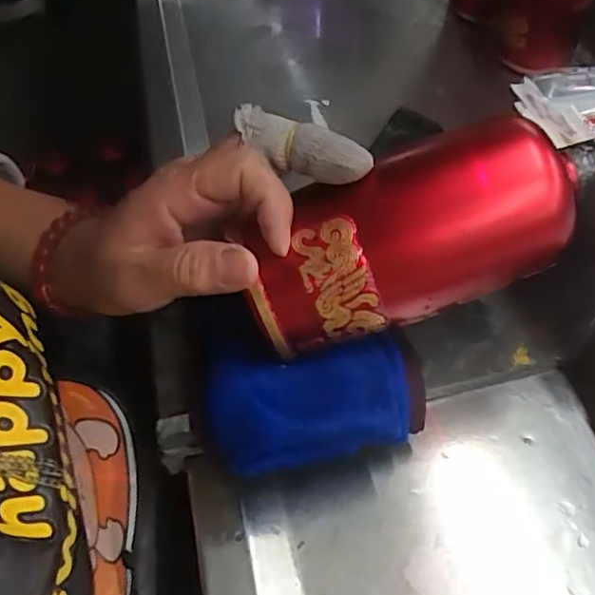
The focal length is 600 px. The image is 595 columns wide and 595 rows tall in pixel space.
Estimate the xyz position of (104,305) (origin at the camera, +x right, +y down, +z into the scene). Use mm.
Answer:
(-86, 4, 300)

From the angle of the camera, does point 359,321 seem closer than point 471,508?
Yes

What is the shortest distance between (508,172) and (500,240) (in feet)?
0.110

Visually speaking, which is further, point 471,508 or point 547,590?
point 471,508

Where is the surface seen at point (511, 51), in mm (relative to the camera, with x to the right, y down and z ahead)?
(211, -240, 563)

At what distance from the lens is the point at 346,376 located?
0.301 m

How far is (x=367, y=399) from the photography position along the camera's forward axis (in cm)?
29.6

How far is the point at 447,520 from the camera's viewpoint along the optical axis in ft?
1.016

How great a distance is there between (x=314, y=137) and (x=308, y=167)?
0.044ft

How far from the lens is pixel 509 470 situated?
0.321 meters

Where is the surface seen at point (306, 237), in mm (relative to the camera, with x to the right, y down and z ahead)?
(6, -27, 276)

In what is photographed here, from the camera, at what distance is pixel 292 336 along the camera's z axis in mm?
294

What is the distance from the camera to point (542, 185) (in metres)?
0.282

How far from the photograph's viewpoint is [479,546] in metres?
0.299

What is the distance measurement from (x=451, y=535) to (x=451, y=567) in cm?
1.6

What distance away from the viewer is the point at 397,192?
28.1 centimetres

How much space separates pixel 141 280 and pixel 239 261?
0.149ft

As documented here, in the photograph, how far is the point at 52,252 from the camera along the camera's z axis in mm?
315

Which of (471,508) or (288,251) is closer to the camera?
(288,251)

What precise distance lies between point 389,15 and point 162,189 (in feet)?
1.717

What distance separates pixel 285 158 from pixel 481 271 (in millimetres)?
111
